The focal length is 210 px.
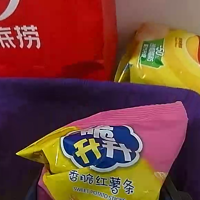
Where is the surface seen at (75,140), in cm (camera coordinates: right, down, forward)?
(-1.2, 1.9, 9.8)

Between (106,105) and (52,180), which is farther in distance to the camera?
(106,105)

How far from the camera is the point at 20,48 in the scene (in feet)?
0.708

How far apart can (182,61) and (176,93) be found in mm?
44

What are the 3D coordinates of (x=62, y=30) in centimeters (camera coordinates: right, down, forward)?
(-3.5, -6.5, 18.9)

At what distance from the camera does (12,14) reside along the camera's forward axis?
0.182 metres

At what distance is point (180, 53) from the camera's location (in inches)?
9.29

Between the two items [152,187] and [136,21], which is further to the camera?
[136,21]

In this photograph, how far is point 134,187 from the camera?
8.2cm

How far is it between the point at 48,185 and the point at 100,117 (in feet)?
0.157

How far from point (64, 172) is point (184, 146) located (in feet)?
0.440

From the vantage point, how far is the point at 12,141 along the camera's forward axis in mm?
220

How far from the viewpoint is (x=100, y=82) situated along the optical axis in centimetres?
22.7

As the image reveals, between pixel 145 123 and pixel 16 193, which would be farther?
pixel 145 123

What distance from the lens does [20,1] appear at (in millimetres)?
170

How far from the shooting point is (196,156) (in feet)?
0.548

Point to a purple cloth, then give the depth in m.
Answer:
(59, 96), 0.240 m

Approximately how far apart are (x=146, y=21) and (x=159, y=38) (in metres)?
0.049
